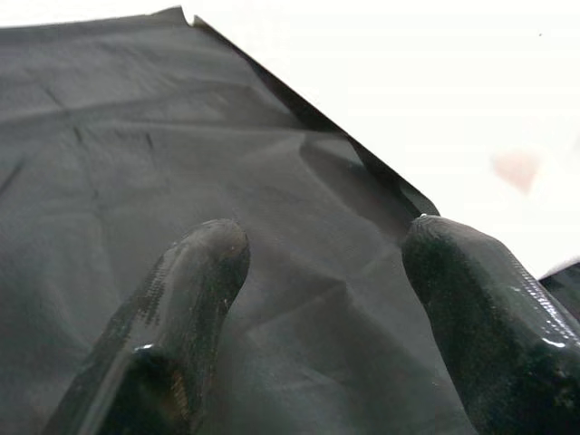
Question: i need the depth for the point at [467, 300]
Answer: approximately 6.9cm

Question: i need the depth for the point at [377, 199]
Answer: approximately 22.3cm

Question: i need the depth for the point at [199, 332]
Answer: approximately 6.7cm

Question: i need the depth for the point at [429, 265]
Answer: approximately 8.6cm

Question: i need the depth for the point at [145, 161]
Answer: approximately 25.1cm

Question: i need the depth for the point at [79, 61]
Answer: approximately 36.9cm

